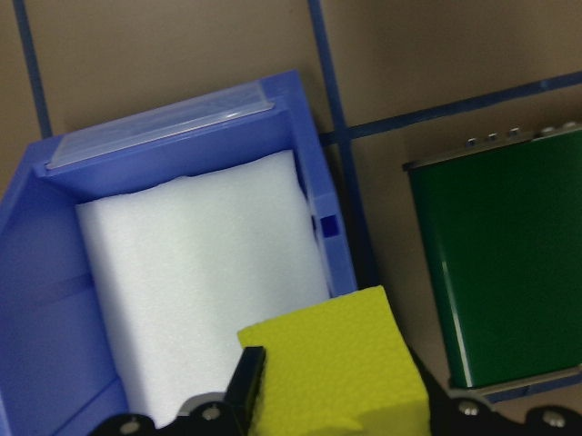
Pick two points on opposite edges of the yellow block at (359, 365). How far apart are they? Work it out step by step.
True span ≈ 4.6 cm
Opposite edges: (265, 376), (412, 360)
Apparent span = √((412 − 265)² + (376 − 360)²) = 148 px
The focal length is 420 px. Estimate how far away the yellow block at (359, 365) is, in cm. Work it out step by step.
Depth = focal length × true span / apparent span = 420 × 4.6 / 148 = 13.1 cm
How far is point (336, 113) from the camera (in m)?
0.33
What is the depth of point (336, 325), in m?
0.14
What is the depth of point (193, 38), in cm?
33.9
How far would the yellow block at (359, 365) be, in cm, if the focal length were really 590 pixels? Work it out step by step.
Depth = focal length × true span / apparent span = 590 × 4.6 / 148 = 18.3 cm
